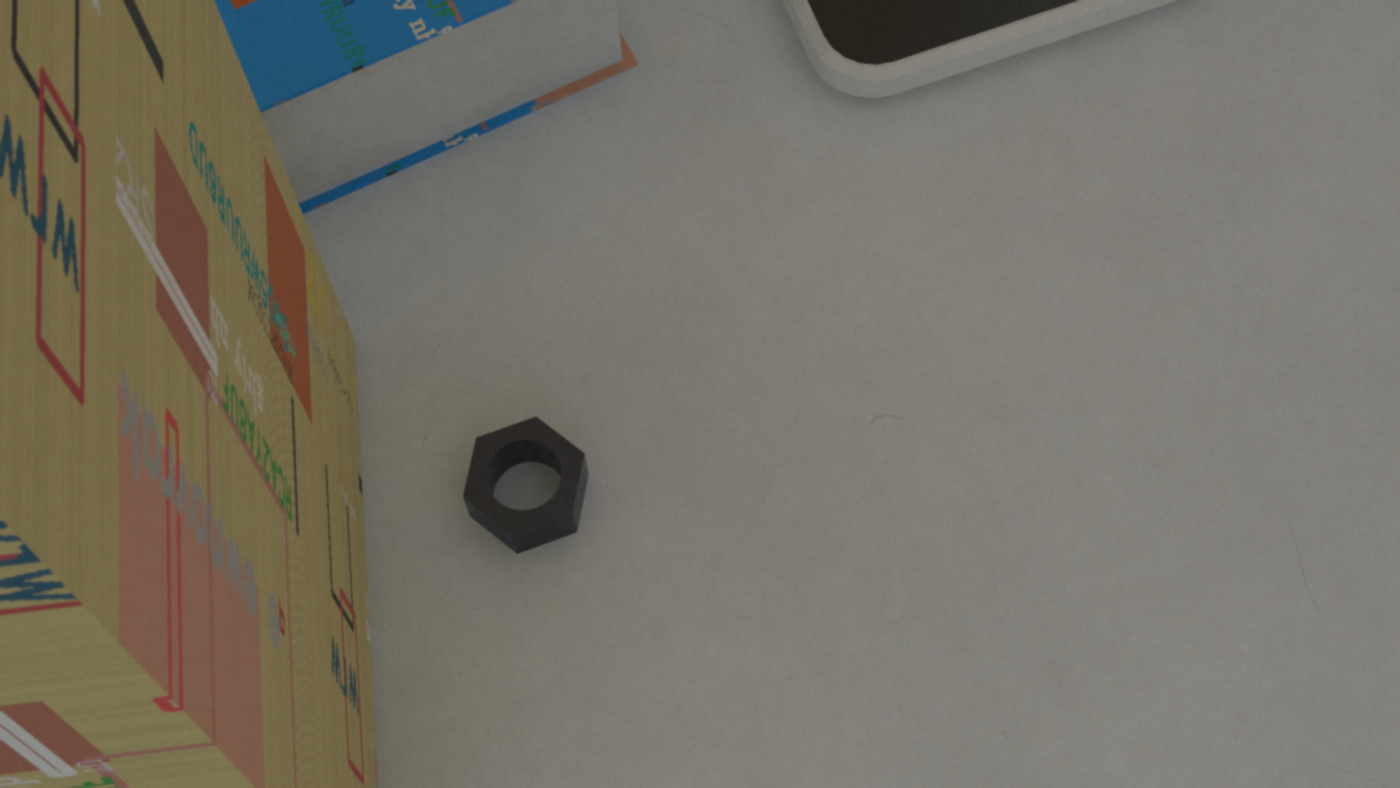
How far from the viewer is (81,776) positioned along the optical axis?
0.20 m

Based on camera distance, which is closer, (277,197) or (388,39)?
(277,197)

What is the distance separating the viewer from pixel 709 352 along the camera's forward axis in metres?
0.32

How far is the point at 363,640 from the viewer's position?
293 millimetres

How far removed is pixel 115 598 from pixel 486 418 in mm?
149

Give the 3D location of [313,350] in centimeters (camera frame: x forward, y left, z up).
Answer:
(27.9, 5.1, 0.6)

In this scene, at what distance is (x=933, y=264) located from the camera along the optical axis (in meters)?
0.32

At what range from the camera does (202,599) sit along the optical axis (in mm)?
197

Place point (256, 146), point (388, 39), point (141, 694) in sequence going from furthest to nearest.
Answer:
point (388, 39) → point (256, 146) → point (141, 694)

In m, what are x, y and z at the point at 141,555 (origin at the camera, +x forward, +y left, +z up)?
(0.176, 0.047, -0.014)

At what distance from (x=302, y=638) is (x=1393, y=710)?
151 millimetres

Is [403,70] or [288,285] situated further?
[403,70]

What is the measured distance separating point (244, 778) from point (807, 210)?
0.15 metres

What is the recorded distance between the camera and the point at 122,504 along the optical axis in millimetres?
172

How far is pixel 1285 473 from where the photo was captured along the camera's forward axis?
0.31m

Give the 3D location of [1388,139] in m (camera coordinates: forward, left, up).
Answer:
(0.329, -0.108, 0.040)

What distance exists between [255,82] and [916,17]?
10.3 centimetres

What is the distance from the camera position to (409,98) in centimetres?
31.8

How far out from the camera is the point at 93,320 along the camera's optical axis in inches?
6.66

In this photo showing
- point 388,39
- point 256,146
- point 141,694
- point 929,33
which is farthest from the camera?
point 929,33

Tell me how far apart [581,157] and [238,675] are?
5.59 inches

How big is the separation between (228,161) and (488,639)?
92mm

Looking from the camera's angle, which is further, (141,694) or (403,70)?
(403,70)
